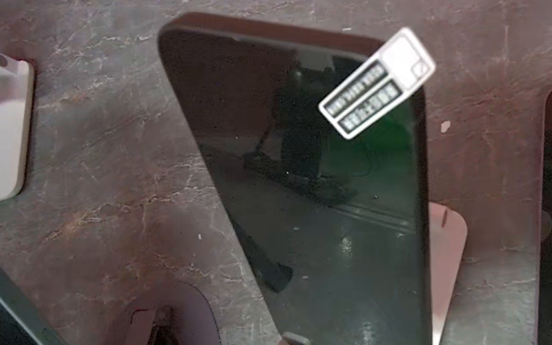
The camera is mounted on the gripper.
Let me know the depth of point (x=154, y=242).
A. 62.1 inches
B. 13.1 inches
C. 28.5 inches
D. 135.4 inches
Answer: B. 13.1 inches
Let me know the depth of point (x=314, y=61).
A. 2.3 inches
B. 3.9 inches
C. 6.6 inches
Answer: B. 3.9 inches
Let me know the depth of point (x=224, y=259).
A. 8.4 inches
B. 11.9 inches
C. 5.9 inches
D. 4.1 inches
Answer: B. 11.9 inches
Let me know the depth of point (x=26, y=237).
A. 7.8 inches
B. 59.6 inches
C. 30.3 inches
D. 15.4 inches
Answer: D. 15.4 inches
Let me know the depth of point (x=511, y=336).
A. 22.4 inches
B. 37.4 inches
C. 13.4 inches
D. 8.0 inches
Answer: D. 8.0 inches
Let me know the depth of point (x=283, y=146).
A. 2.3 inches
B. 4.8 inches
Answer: B. 4.8 inches
